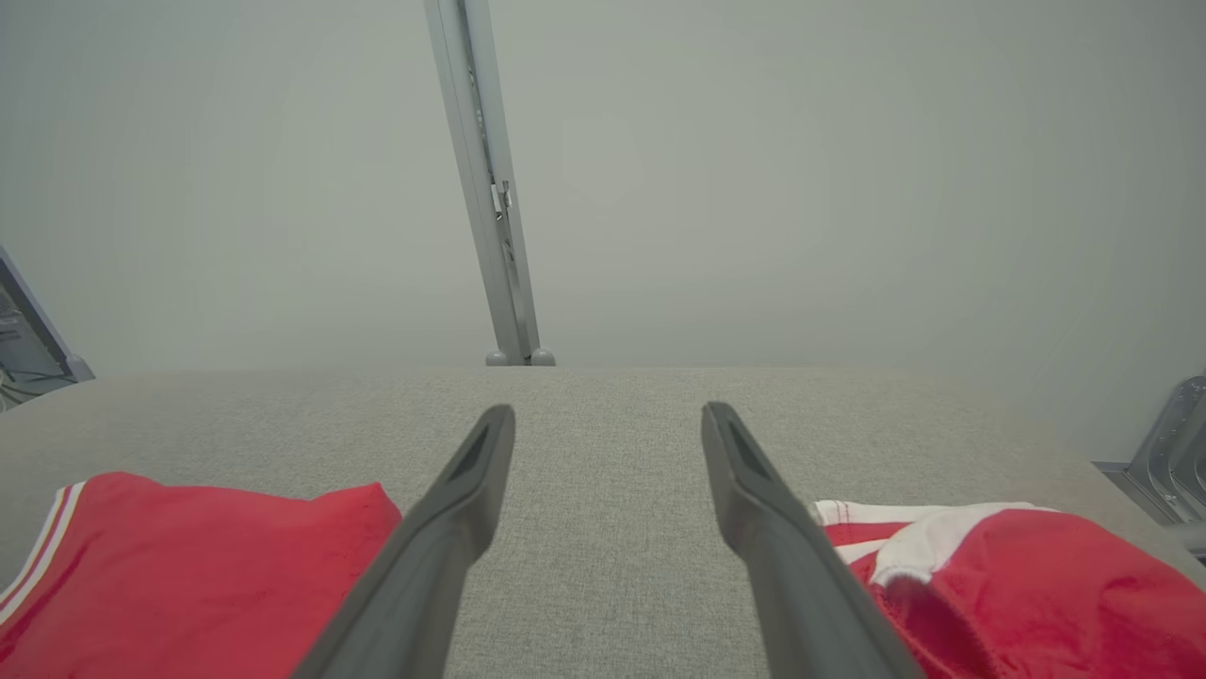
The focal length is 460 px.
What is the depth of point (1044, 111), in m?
0.498
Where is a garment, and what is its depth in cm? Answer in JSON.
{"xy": [1019, 595], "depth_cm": 18.5}
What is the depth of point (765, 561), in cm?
7.3
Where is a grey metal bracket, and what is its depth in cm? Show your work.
Location: (475, 121)
Edge pixels: (462, 187), (515, 178)
Apparent size = √((515 − 462)² + (187 − 178)²) = 54 px
Actual size ≈ 7.6 cm
Depth = focal length × actual size / apparent size = 460 × 7.6 / 54 = 64.7 cm
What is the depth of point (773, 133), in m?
0.563
